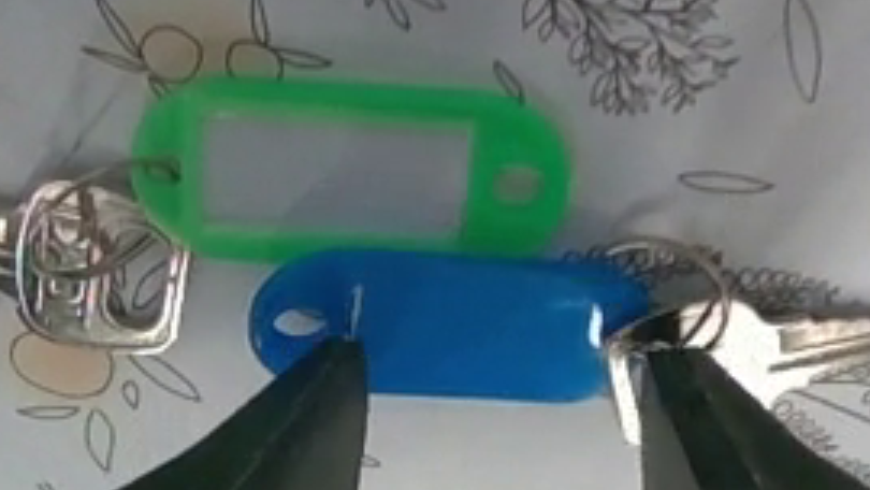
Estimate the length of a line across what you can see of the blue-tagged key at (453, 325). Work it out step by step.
True size: about 4.3 cm
Edges: (249, 314), (610, 334)
Apparent size = sqrt((610 - 249)^2 + (334 - 314)^2) = 362 px
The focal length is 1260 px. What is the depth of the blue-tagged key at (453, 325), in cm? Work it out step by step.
Depth = focal length * true size / apparent size = 1260 * 4.3 / 362 = 15.0 cm
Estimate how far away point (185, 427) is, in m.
0.16
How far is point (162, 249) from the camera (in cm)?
14.9
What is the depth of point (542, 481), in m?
0.17
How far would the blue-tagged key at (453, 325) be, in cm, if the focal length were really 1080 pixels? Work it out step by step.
Depth = focal length * true size / apparent size = 1080 * 4.3 / 362 = 12.8 cm
